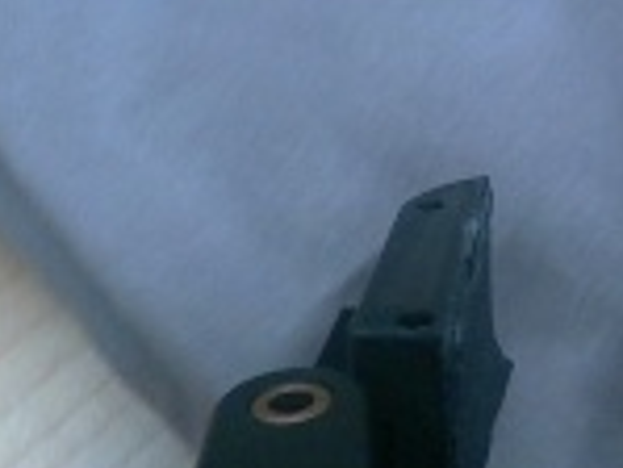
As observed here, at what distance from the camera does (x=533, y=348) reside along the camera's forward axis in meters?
0.107

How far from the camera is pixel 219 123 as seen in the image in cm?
14.1

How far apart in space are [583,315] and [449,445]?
39 mm

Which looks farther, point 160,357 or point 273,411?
point 160,357

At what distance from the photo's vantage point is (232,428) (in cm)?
7.0

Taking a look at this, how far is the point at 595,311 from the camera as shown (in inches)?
4.28

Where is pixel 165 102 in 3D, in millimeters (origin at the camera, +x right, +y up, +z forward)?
(-21, 20, 145)

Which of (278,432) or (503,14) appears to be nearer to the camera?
(278,432)

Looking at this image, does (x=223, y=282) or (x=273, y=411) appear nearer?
(x=273, y=411)

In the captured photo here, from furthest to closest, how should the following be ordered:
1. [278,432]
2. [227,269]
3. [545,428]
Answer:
[227,269] > [545,428] > [278,432]

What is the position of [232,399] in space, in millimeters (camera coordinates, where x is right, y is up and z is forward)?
(-6, -13, 74)

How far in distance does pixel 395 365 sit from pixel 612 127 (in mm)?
69

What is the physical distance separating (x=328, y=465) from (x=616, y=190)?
0.072 m

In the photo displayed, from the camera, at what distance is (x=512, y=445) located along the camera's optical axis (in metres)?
0.100

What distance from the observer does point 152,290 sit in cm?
12.1

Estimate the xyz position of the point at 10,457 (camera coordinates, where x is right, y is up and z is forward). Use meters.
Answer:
(-0.041, -0.031, 0.141)

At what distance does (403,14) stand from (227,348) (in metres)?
0.069

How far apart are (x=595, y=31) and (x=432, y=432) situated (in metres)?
0.090

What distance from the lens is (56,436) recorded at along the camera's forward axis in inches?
5.57

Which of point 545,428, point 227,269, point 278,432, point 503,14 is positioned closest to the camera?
point 278,432

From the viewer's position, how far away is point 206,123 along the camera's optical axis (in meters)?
0.141

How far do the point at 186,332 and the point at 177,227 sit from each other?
0.018 meters

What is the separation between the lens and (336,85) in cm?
14.3
